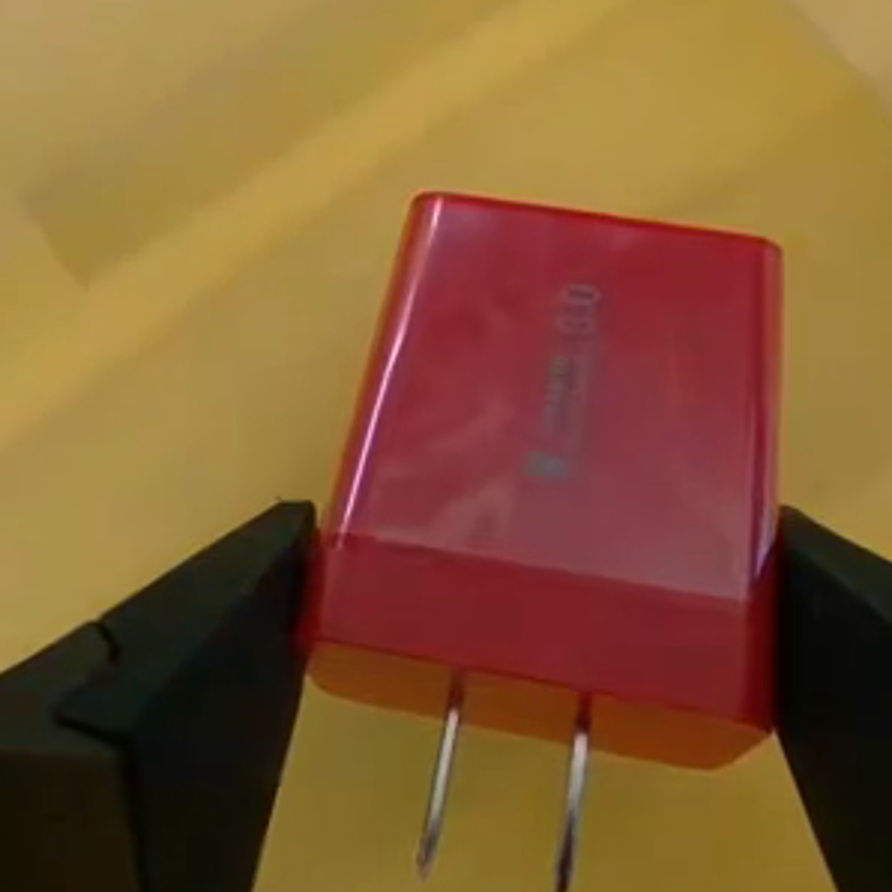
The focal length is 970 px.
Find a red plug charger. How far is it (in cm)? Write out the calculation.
Pixel: (561, 441)
Opposite edges: (324, 522), (771, 586)
Span in pixels = √((771 − 324)² + (586 − 522)²) = 452 px
Actual span ≈ 4.4 cm
Distance = focal length × actual span / span in pixels = 970 × 4.4 / 452 = 9.4 cm
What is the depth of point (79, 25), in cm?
15.8
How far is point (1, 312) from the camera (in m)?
0.15
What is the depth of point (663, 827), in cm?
13.6
